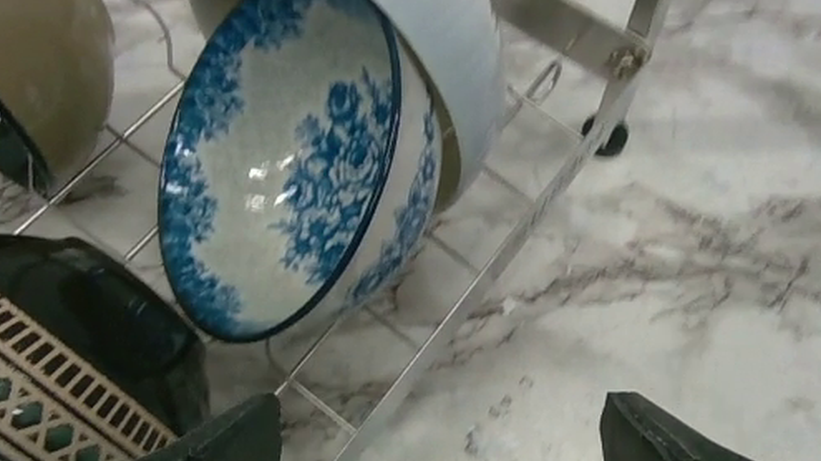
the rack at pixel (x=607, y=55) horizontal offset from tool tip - 0.065 meters to the right
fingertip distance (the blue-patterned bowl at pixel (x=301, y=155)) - 0.141 meters
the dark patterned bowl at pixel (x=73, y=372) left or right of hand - Left
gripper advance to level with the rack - 0.175 meters
